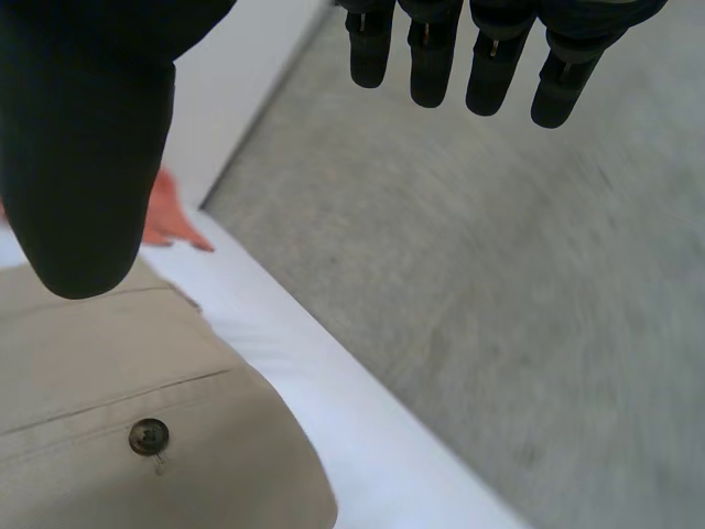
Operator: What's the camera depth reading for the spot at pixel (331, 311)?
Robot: About 0.752 m
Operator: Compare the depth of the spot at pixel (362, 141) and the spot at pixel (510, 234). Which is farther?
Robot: The spot at pixel (362, 141)
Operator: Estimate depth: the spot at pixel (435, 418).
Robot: About 0.630 m
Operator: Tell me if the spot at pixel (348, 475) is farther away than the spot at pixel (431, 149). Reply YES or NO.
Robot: NO
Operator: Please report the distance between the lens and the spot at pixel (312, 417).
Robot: About 0.453 m
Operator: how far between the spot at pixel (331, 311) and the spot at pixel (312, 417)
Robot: About 0.309 m
